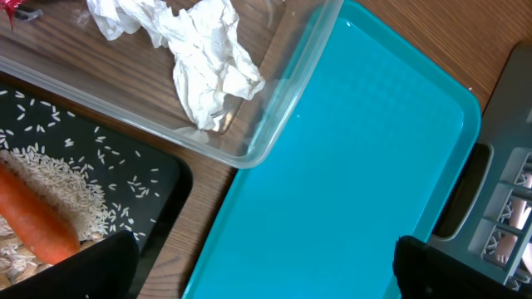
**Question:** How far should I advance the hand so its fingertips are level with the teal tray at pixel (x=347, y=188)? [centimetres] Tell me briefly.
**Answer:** That'd be 21.9 cm.

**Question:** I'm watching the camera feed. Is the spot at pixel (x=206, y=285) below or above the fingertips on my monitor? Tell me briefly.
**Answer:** In the frame, the spot at pixel (x=206, y=285) is below the fingertips.

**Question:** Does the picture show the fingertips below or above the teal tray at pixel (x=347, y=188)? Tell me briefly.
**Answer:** The fingertips appear below the teal tray at pixel (x=347, y=188) in the picture.

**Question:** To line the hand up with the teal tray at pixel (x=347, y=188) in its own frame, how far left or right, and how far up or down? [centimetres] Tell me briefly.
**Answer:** Go 10.4 cm right and 12.3 cm down.

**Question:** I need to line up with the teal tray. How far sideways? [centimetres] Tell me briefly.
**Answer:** It comes to 10.4 cm right.

